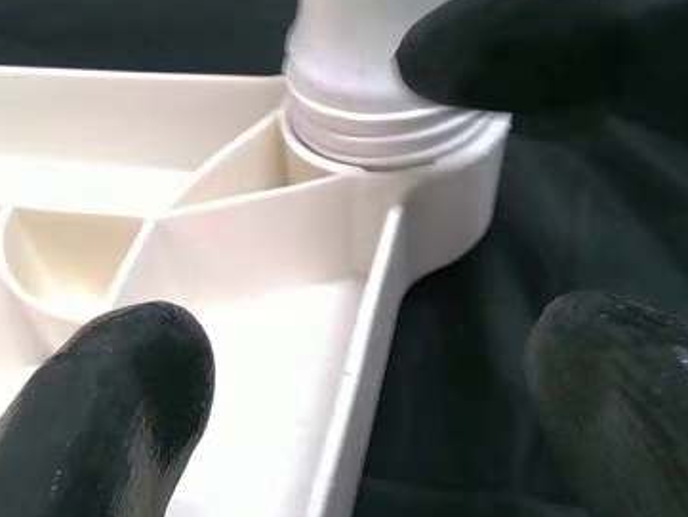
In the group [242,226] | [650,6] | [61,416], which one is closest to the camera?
[61,416]

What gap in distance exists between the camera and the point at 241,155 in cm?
18.9

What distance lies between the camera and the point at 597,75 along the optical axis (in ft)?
0.45

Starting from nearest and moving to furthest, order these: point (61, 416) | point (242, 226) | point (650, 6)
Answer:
point (61, 416) < point (650, 6) < point (242, 226)

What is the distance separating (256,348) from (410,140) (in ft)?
0.19

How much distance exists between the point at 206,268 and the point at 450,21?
78mm

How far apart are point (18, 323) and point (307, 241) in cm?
7.2

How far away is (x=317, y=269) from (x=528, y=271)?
61 millimetres

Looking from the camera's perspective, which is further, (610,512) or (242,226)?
(242,226)

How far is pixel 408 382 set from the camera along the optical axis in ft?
0.61

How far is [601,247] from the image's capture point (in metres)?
0.22

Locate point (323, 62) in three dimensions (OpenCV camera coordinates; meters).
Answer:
(-0.005, -0.044, 0.172)

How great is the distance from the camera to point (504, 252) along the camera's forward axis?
0.22 metres

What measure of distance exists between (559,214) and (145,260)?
0.394ft

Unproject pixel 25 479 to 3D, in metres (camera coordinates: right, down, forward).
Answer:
(-0.025, 0.018, 0.059)

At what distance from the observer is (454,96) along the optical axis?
150mm

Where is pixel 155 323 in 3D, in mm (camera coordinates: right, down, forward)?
(-22, 8, 90)

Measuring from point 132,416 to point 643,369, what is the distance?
0.162ft

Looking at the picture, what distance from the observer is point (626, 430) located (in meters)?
0.07

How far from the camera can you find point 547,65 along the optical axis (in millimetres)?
138

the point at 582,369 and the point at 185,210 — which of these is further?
the point at 185,210

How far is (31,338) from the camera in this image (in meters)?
0.18
